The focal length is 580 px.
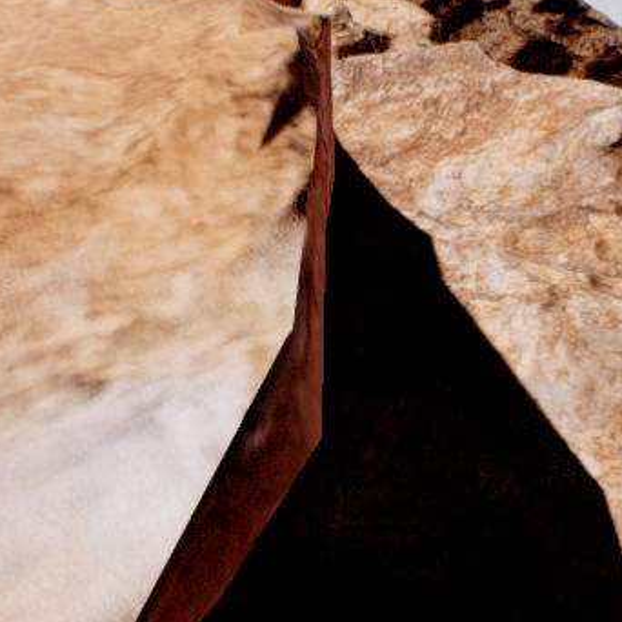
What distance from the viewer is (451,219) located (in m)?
20.0

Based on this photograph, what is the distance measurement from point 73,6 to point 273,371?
21.6 ft

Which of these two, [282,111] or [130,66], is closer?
[282,111]

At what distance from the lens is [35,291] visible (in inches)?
163

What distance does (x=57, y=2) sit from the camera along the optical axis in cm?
769

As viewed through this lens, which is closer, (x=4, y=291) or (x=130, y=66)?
(x=4, y=291)

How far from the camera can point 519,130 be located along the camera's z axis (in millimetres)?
21972

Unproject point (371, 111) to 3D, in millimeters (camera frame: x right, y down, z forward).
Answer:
(2622, -8536, 24151)

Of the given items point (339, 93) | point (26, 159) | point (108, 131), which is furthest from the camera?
point (339, 93)

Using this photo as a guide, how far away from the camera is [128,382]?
11.5 ft

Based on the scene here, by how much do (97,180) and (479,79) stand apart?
74.4 feet

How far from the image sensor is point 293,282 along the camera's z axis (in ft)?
13.6

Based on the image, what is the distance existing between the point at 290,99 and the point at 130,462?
4458mm

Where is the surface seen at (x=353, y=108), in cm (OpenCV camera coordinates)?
(187, -880, 2448)

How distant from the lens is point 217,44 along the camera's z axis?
6.69 meters

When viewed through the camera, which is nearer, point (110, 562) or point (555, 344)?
point (110, 562)

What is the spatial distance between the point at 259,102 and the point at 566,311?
40.2 ft

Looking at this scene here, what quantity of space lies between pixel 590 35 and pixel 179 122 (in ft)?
167

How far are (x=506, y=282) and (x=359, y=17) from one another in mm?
26457

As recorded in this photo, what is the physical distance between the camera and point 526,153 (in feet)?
68.6

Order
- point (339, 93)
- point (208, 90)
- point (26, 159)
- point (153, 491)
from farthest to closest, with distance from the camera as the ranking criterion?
point (339, 93), point (208, 90), point (26, 159), point (153, 491)

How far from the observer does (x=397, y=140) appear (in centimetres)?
2295

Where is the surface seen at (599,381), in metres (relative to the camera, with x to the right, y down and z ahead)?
(7.03, 1.66, 14.00)
